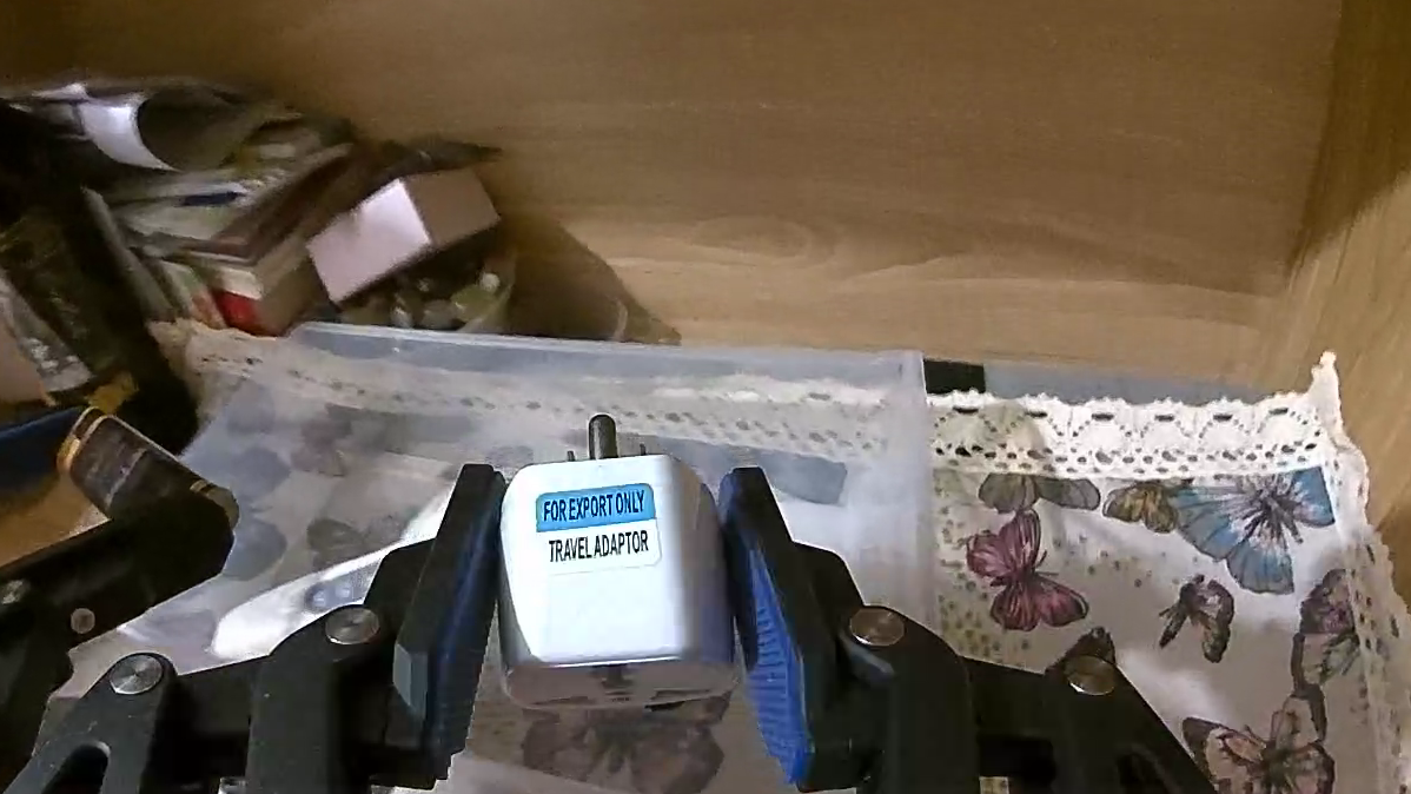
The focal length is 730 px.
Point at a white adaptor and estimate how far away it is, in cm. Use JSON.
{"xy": [615, 593], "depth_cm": 8.5}
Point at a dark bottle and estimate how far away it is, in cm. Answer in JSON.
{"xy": [20, 210], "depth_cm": 26.0}
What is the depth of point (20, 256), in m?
0.264
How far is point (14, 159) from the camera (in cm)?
25.8
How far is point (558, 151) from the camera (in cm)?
36.3
